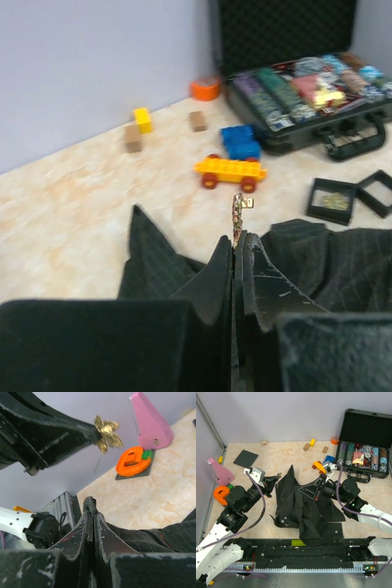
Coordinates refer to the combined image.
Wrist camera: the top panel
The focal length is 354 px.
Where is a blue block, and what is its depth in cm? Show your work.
Position in the image: (240, 137)
Edges: (224, 145), (257, 141)
Size in pixels = √((257 - 224)² + (145 - 141)²) = 33 px
True size ≈ 5.9 cm
Depth = focal length · true size / size in pixels = 354 · 5.9 / 33 = 63.3 cm
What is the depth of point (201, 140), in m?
0.672
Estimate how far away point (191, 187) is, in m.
0.588
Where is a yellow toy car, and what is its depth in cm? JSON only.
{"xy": [231, 171], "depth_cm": 57.7}
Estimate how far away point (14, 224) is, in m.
0.527
